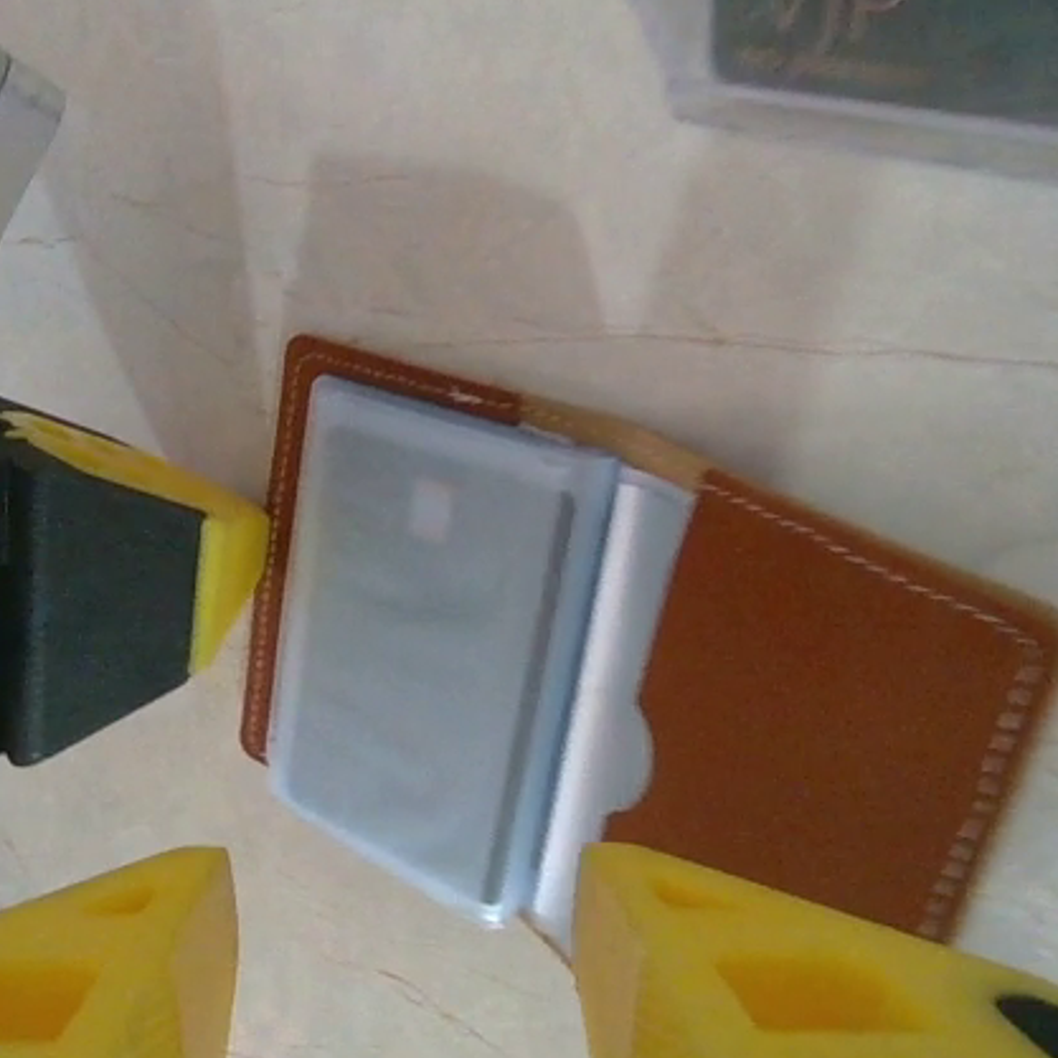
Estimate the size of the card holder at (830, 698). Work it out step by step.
Actual span ≈ 14.5 cm
Edge pixels: (270, 552), (985, 849)
Span in the image = √((985 - 270)² + (849 - 552)²) = 774 px
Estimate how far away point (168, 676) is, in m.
0.197
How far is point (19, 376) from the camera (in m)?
0.282
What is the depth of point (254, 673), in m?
0.239
